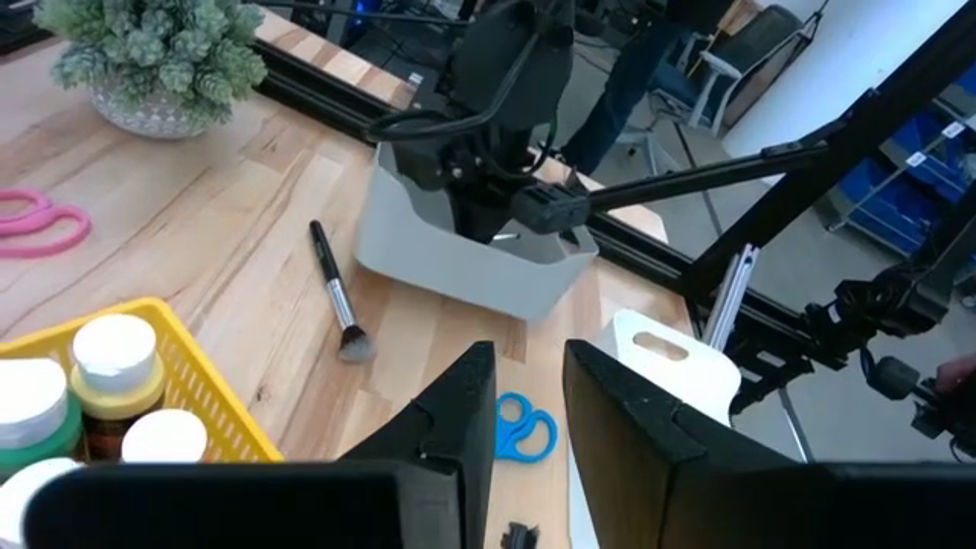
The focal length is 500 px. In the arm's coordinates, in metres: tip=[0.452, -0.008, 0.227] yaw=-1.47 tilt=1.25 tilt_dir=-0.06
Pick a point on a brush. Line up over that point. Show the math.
Brush: at (357, 349)
Spot straight below the gripper: below the image
Error right in the image ≈ -0.016 m
Error up in the image ≈ 0.172 m
Image right, in the arm's axes = (cos(yaw), sin(yaw)) = (cos(-1.47), sin(-1.47)) = (0.101, -0.995)
Image up, in the arm's axes = (-sin(yaw), cos(yaw)) = (0.995, 0.101)
Move = error right × image right + error up × image up = -0.016 × (0.101, -0.995) + 0.172 × (0.995, 0.101) = (0.170, 0.033) m
Goal = tip + move = (0.452, -0.008) + (0.170, 0.033) = (0.622, 0.025) m
Length of the move = √(0.170² + 0.033²) = 0.173 m
Lined up before the move (within 0.02 m)? 0.173 ≥ 0.02, so no
